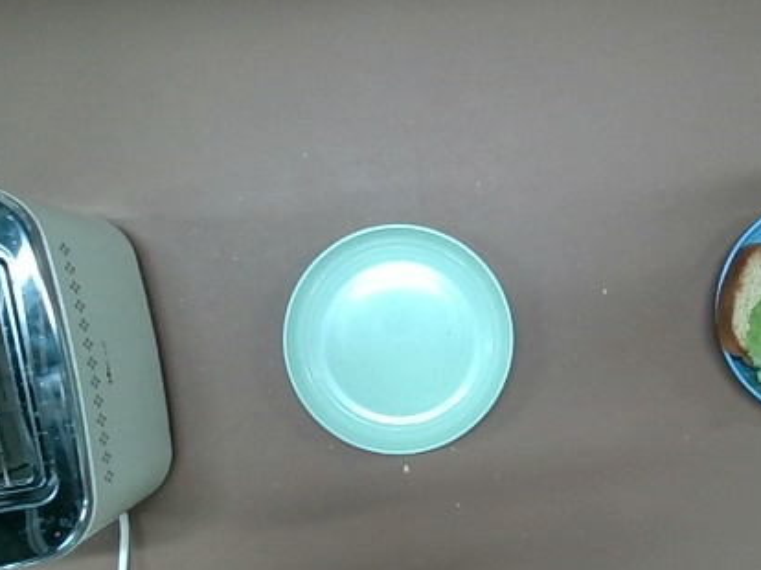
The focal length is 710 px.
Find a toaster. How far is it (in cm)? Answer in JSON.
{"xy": [22, 300], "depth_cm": 44.5}
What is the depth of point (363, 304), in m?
0.63
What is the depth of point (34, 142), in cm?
61.6
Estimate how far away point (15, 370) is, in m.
0.45
